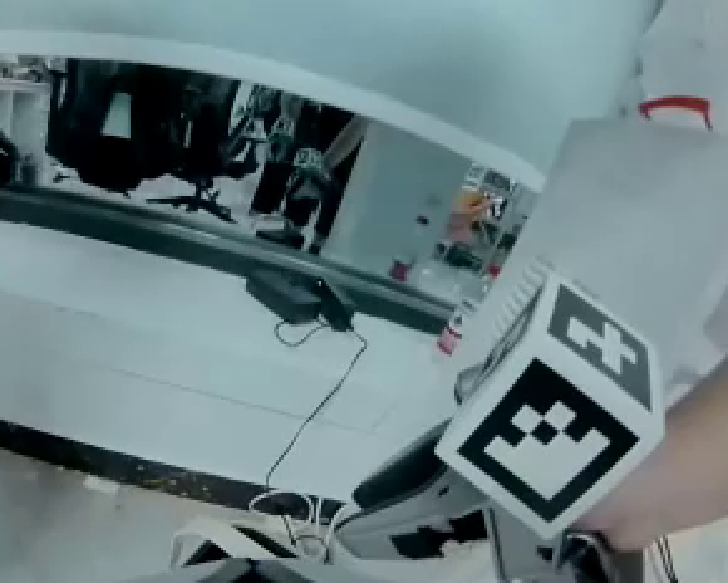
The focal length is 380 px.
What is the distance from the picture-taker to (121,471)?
580 mm

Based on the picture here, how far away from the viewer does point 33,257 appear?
531 mm

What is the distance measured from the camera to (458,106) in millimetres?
826

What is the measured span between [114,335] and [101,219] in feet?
1.180

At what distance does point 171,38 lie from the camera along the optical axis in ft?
2.139

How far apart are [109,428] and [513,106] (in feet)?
3.473

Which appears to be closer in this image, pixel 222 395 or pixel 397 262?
pixel 222 395

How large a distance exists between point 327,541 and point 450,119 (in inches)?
36.34

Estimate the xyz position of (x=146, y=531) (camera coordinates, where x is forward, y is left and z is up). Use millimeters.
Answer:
(531, 389, -443)

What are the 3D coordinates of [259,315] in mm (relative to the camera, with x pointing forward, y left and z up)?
(656, 182, -39)

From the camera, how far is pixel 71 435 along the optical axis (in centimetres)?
52.9

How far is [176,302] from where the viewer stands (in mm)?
586

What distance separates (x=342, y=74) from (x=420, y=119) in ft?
0.597

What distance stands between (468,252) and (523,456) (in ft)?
3.470

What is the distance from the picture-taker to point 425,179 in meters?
1.064

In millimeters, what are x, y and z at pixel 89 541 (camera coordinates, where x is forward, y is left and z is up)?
(453, 470, -434)

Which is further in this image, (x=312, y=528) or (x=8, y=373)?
(x=312, y=528)

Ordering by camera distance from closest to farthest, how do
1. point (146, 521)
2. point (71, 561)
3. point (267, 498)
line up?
1. point (71, 561)
2. point (146, 521)
3. point (267, 498)

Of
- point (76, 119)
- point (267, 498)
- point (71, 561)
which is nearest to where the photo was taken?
point (71, 561)

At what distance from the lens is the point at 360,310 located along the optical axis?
878 mm

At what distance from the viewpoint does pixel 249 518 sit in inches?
26.06

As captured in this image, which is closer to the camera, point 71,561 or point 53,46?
point 71,561

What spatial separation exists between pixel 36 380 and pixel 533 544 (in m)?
0.713
